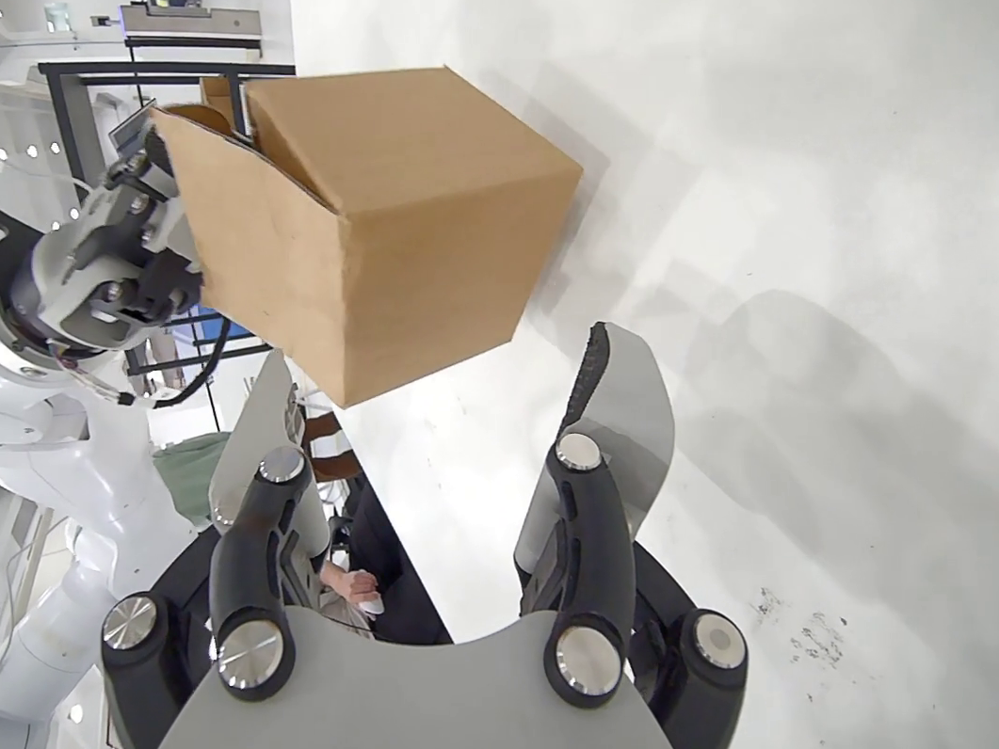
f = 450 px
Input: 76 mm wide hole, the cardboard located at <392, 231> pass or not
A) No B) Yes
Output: A
